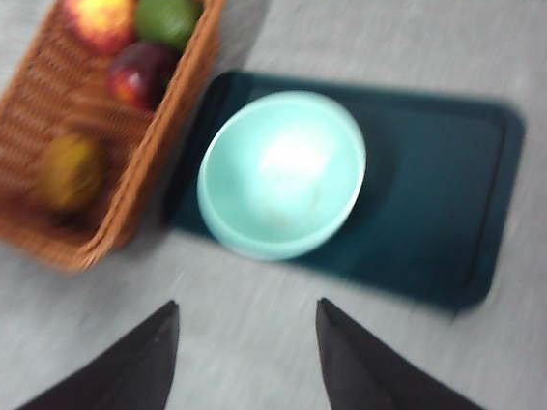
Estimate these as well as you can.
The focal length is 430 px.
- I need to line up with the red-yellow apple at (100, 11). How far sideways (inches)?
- Left by 5.4 inches
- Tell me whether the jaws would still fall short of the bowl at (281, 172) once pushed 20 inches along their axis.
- No
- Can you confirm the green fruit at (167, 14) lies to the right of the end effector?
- No
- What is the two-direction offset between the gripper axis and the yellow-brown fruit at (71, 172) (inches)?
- Left by 5.9 inches, down by 1.4 inches
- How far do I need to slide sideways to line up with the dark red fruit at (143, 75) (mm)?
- Left by 89 millimeters
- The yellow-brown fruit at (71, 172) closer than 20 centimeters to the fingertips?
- No
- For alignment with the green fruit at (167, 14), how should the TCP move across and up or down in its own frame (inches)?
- Left by 2.8 inches, up by 3.7 inches
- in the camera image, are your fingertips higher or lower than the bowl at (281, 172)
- Lower
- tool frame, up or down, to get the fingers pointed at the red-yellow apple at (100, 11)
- Up
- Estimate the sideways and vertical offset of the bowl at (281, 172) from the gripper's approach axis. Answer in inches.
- Right by 1.2 inches, down by 1.2 inches
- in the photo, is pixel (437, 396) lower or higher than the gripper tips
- Lower
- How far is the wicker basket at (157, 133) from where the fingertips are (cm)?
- Approximately 26.4 centimeters
